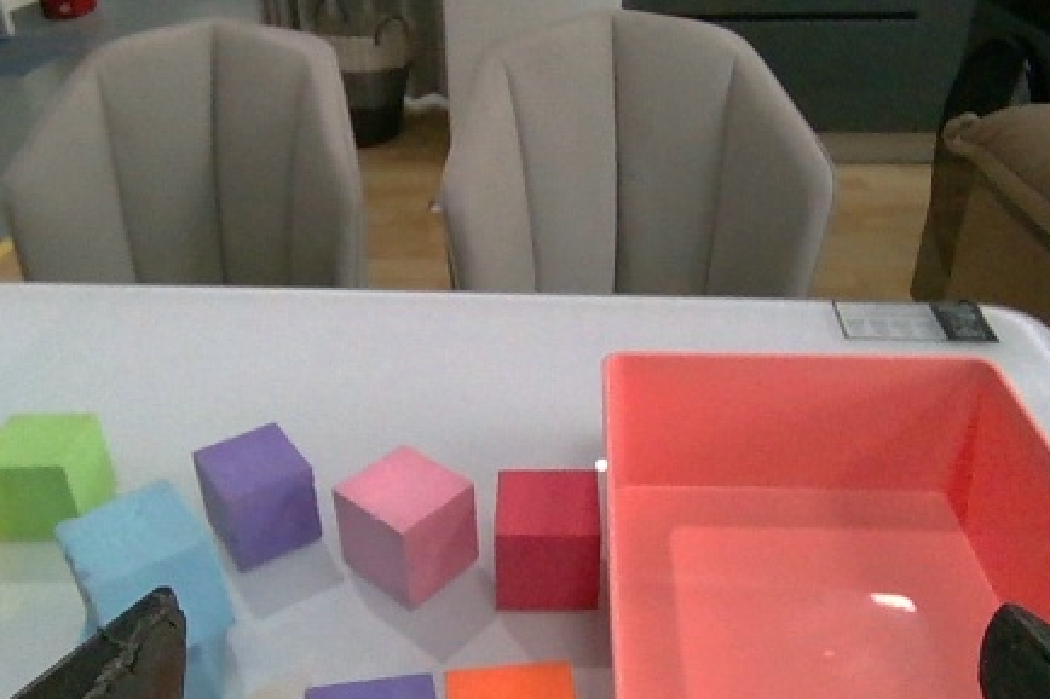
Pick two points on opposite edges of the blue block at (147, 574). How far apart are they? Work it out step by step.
True size ≈ 6.6 cm
Opposite edges: (85, 600), (214, 547)
Apparent size = √((214 - 85)² + (600 - 547)²) = 139 px
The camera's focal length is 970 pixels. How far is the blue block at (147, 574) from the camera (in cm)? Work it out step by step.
Depth = focal length · true size / apparent size = 970 · 6.6 / 139 = 46.1 cm
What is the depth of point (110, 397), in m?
0.778
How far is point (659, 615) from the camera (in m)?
0.557
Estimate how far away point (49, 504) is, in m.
0.609
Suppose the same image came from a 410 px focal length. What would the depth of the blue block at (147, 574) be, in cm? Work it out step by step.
Depth = focal length · true size / apparent size = 410 · 6.6 / 139 = 19.5 cm
